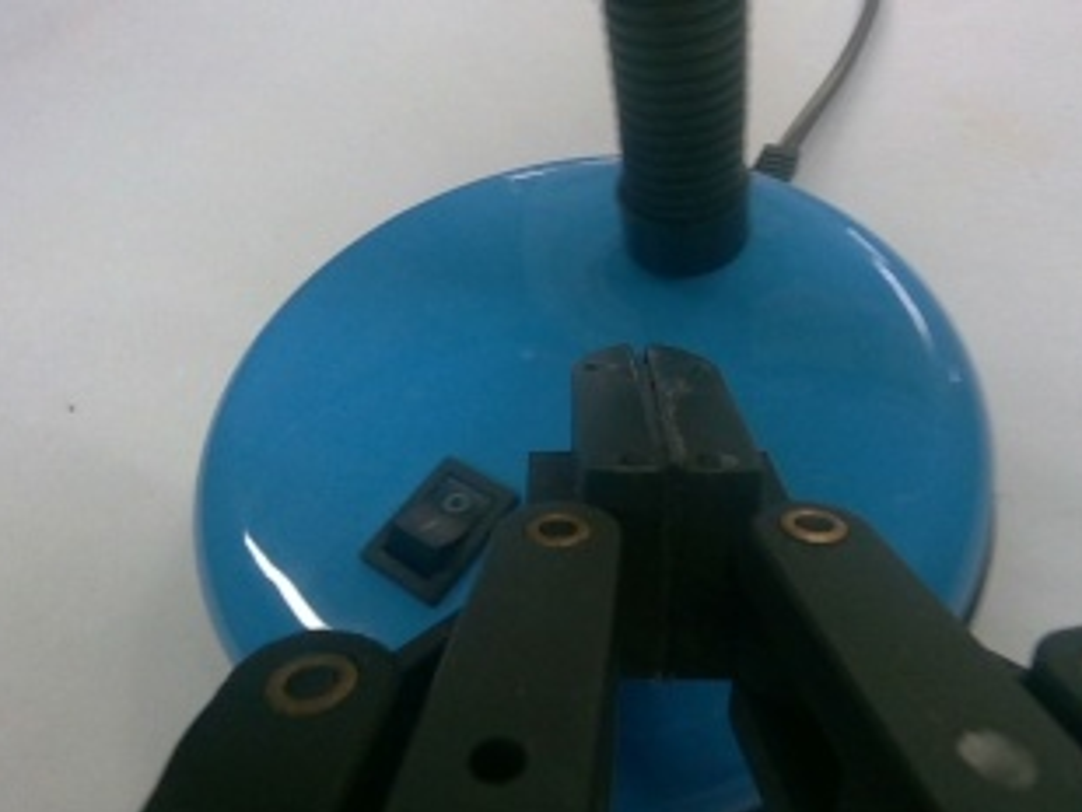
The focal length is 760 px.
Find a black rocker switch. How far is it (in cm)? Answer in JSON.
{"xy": [446, 519], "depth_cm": 11.2}
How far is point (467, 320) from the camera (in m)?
0.138
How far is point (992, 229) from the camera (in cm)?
17.1
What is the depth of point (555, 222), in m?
0.150
